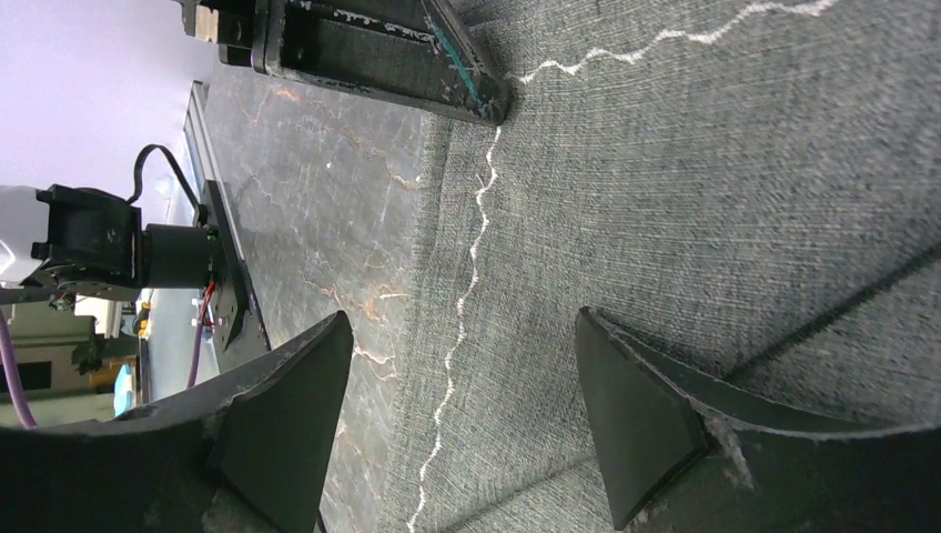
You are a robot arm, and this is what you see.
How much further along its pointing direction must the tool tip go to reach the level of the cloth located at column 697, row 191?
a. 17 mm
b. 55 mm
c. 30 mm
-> a
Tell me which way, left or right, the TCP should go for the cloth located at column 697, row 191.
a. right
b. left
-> a
